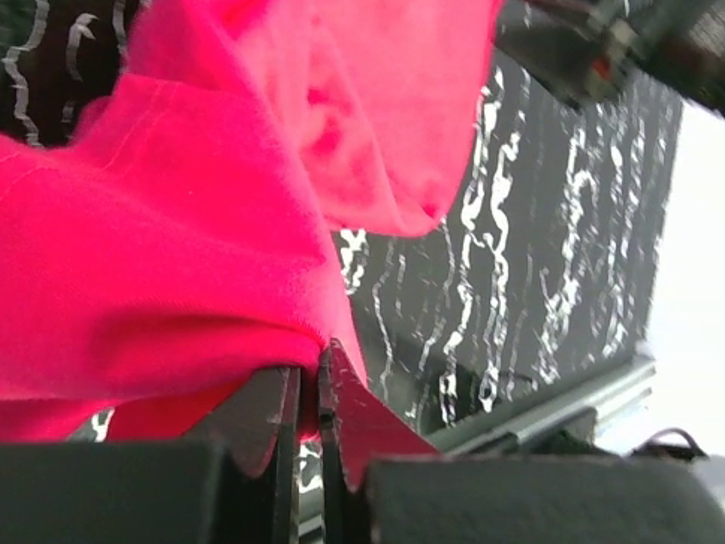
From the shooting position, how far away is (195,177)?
0.155 m

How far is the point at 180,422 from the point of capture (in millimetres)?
120

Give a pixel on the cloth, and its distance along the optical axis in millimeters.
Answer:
(211, 204), 150 millimeters

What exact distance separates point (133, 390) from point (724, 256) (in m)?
0.840

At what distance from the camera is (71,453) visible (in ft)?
0.108

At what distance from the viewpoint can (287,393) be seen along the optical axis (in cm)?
9.8

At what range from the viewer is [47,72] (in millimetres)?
225

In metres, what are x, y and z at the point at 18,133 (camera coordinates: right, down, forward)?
(-0.138, -0.055, 0.222)

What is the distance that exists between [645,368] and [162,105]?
2.692 feet

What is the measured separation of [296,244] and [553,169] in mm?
446

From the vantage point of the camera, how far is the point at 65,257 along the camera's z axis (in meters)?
0.127

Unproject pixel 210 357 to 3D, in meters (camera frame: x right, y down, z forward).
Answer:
(-0.031, 0.017, 0.116)

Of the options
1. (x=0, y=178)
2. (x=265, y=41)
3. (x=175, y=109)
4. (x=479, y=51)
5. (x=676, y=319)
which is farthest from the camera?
(x=676, y=319)

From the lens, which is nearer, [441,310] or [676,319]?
[441,310]

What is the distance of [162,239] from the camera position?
0.424ft

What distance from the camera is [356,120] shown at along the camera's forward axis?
1.033 ft

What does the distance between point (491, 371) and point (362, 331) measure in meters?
0.183

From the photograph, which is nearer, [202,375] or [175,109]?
[202,375]
